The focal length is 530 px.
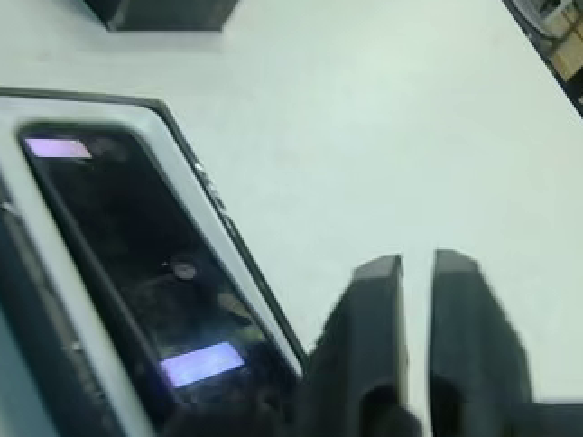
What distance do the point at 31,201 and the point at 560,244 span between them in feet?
1.026

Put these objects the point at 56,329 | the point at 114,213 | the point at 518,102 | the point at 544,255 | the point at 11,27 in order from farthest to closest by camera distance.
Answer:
the point at 518,102, the point at 544,255, the point at 11,27, the point at 114,213, the point at 56,329

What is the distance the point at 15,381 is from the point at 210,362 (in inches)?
1.52

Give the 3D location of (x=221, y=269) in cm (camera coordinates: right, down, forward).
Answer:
(-1.7, 1.3, 13.7)

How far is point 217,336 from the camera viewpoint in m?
0.125

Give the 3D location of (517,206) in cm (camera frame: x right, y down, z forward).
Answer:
(14.3, -0.9, 32.7)

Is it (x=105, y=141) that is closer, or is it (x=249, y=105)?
(x=105, y=141)

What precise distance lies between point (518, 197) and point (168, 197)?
0.265 metres

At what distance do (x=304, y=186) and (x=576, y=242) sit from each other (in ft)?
0.792

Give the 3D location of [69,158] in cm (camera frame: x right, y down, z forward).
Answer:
(-4.8, -1.3, 13.6)

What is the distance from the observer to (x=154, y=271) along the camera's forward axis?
12.8 cm

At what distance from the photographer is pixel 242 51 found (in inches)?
9.83

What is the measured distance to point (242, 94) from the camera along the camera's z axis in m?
0.230

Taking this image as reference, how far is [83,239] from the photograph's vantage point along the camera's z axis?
124mm

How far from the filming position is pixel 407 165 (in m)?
0.276

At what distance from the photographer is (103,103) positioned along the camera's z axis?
152 millimetres

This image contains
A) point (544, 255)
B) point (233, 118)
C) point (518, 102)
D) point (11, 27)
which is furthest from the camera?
point (518, 102)

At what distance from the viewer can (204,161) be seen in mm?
195

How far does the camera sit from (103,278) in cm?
12.0

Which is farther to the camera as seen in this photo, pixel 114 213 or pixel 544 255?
pixel 544 255

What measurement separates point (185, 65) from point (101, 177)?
0.315ft

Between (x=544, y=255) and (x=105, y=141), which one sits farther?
(x=544, y=255)

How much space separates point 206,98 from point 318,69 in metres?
0.083
